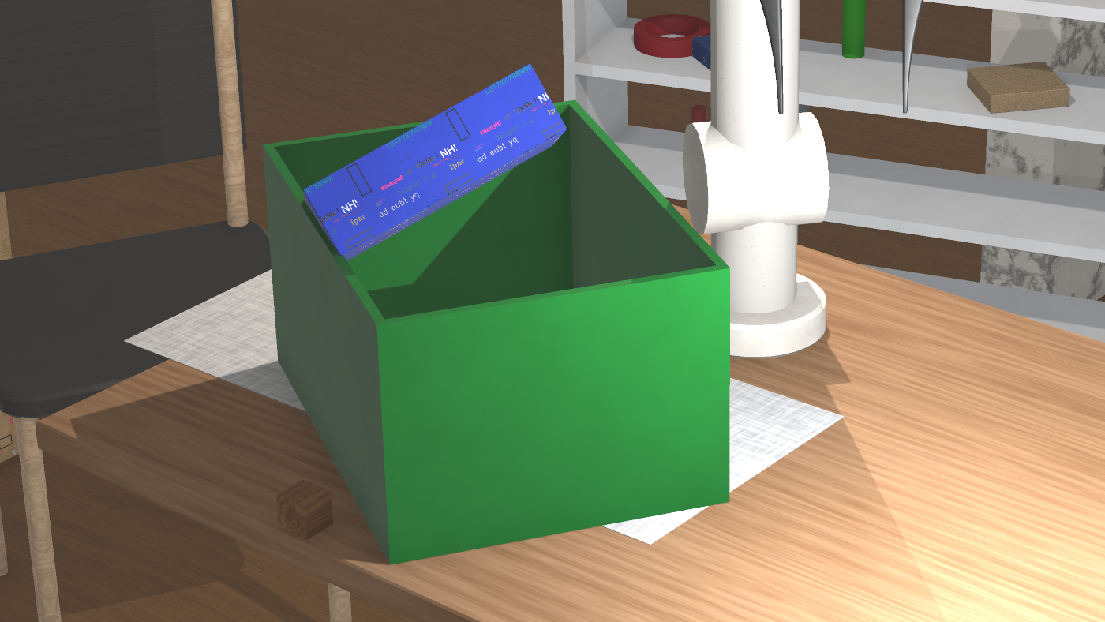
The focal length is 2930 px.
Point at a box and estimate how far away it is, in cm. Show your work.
Position in the image: (435, 162)
Edges: (322, 227), (550, 99)
Apparent span = sqrt((550 - 322)**2 + (227 - 99)**2) = 261 px
Real span ~ 21.9 cm
Distance = focal length * real span / apparent span = 2930 * 21.9 / 261 = 245.9 cm
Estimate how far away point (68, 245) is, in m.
5.057
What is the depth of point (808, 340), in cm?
275.0
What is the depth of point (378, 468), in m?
2.400
